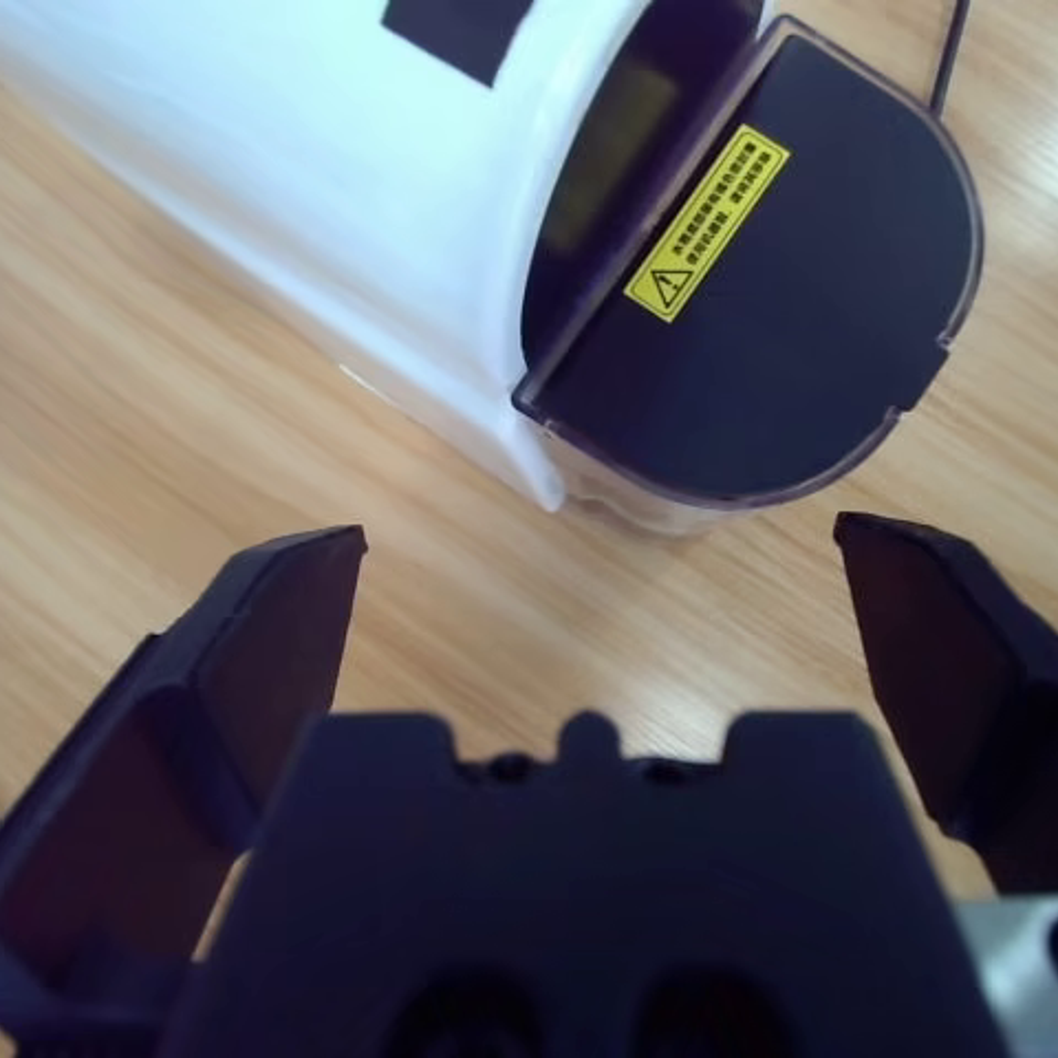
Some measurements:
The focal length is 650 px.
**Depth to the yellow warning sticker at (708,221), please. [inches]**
5.5 in

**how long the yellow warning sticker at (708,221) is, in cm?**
4.5 cm

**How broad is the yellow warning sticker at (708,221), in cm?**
1.2 cm

